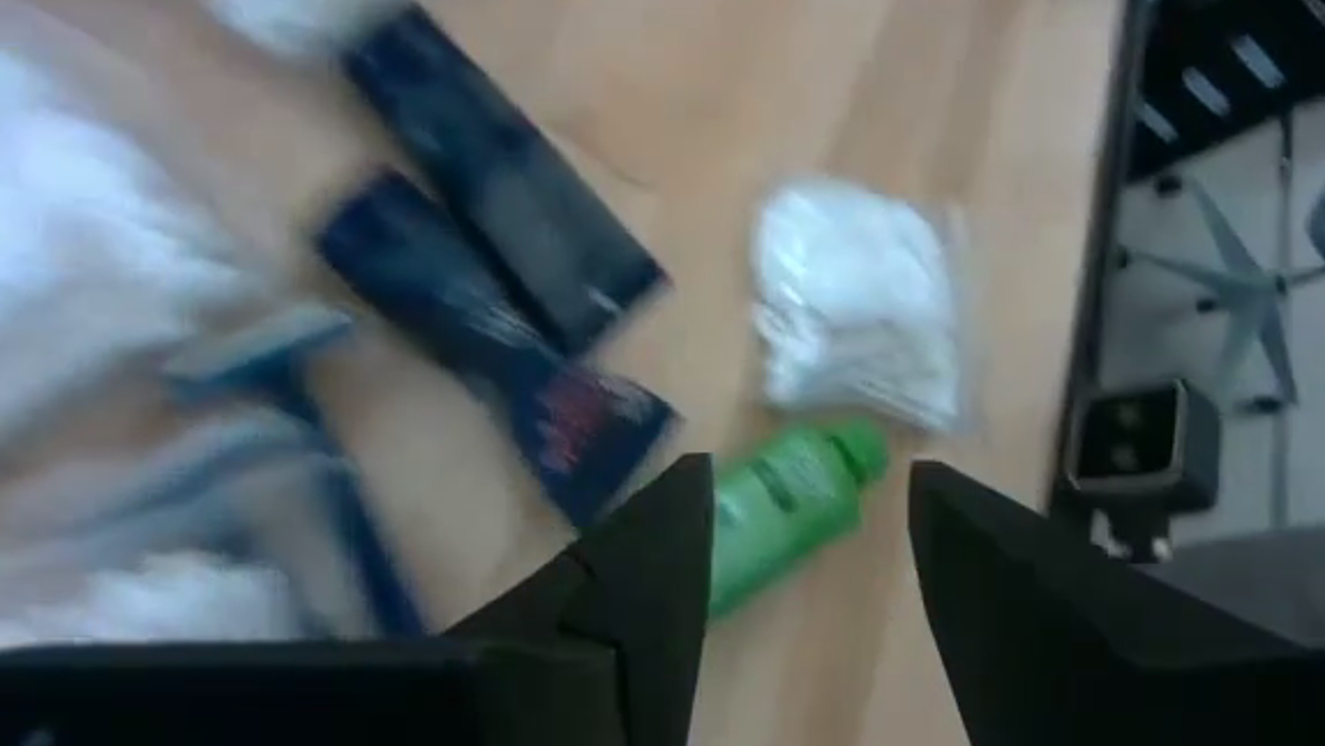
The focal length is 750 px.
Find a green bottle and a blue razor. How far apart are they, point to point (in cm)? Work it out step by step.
Green bottle: at (785, 513), depth ≈ 21.2 cm
Blue razor: at (347, 509), depth ≈ 16.4 cm
Difference in the image plane ≈ 10.0 cm
Depth difference = 21.2 - 16.4 = 4.8 cm
Straight-line distance = √(difference in the image plane² + depth difference²) = √(10.0² + 4.8²) = 11.1 cm
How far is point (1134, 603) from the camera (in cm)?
6.4
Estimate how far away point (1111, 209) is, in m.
0.361
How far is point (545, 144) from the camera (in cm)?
20.8
